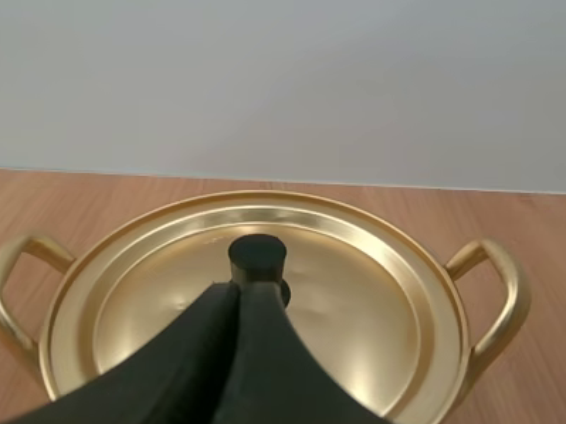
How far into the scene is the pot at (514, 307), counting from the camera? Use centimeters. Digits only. 20.9
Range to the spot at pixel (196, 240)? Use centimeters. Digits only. 26.8
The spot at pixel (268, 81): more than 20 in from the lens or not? No.
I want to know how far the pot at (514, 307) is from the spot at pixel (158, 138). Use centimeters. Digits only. 30.7
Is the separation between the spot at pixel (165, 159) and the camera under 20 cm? No.
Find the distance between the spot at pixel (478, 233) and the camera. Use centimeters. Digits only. 39.6
